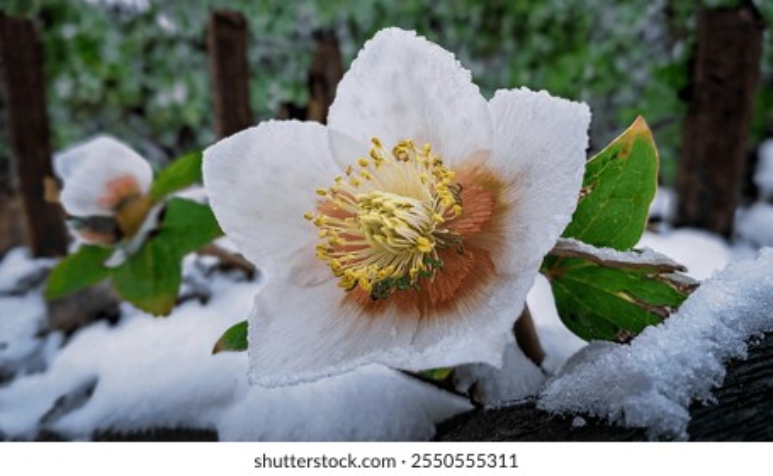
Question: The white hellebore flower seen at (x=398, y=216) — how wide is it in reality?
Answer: 0.073 m

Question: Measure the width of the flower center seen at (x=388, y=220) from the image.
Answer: 0.030 m

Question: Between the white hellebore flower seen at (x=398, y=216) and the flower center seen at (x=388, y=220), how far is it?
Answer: 0.003 m

